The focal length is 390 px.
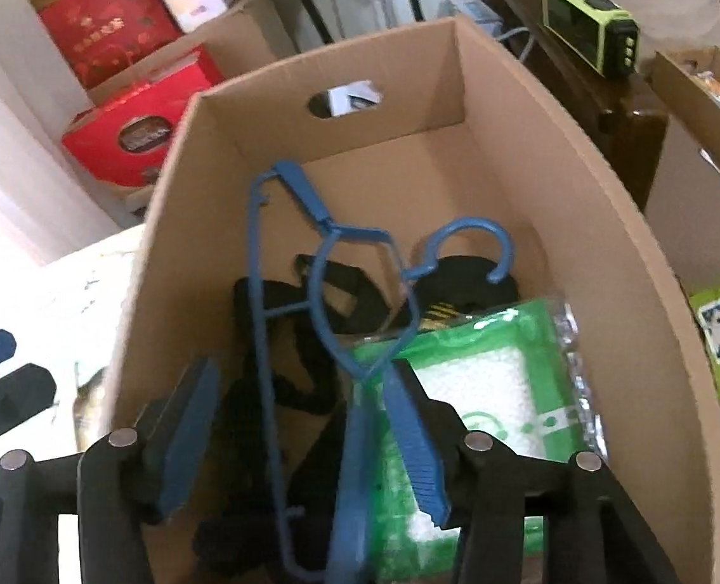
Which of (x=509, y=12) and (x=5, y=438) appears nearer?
(x=5, y=438)

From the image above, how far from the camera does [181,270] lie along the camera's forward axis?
0.714 ft

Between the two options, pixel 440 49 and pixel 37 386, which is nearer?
pixel 37 386

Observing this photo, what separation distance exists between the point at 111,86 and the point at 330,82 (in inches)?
21.55

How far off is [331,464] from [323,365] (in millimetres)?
62

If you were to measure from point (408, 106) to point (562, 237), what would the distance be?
194mm

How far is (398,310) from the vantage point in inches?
10.14

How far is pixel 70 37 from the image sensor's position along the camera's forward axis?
0.453 m

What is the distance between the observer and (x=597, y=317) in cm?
17.1

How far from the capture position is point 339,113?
1.060 feet

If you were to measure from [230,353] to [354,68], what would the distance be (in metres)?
0.243

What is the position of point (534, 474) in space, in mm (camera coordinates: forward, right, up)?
(75, 40, -41)

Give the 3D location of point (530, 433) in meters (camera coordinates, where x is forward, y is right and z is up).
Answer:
(0.181, 0.090, -0.073)

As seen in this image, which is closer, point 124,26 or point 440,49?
point 440,49

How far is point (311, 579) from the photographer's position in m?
0.165

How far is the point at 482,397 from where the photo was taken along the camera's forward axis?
196 mm

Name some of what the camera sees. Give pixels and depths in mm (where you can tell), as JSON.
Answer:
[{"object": "blue hanger", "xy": [341, 348]}, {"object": "handle cut-out", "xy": [347, 98], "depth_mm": 312}]

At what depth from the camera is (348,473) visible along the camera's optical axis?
18.5 centimetres
